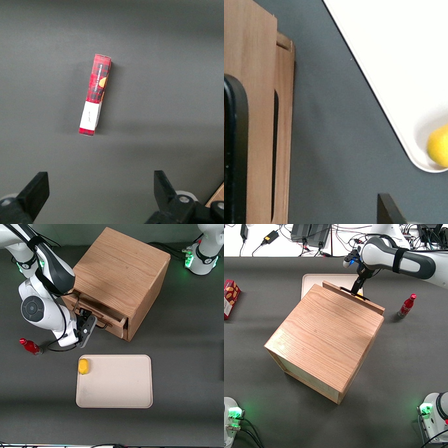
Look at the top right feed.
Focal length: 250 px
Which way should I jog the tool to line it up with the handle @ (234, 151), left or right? Confirmed: left.
